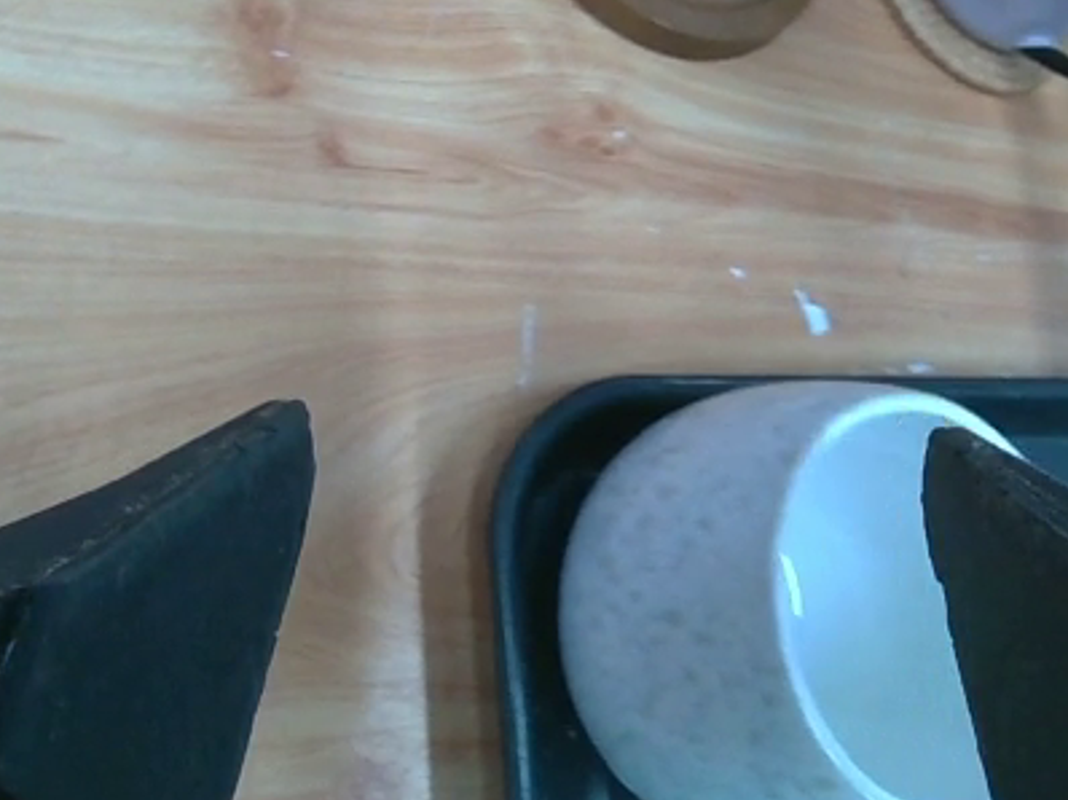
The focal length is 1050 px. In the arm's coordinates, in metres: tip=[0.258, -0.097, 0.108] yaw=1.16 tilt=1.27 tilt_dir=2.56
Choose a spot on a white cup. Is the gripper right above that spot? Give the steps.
White cup: pixel (752, 608)
Going straight down, the gripper lands at: (401, 524)
Gap right in the image ≈ 0.036 m
Gap up in the image ≈ -0.020 m
Image right, in the arm's axes = (cos(yaw), sin(yaw)) = (cos(1.16), sin(1.16)) = (0.399, 0.917)
Image up, in the arm's axes = (-sin(yaw), cos(yaw)) = (-0.917, 0.399)
Move = gap right × image right + gap up × image up = 0.036 × (0.399, 0.917) + (-0.020) × (-0.917, 0.399) = (0.033, 0.025) m
Goal = tip + move = (0.258, -0.097) + (0.033, 0.025) = (0.291, -0.072) m
Distance to move = √(0.033² + 0.025²) = 0.041 m
Lined up (within 0.02 m)? 0.041 ≥ 0.02, so no
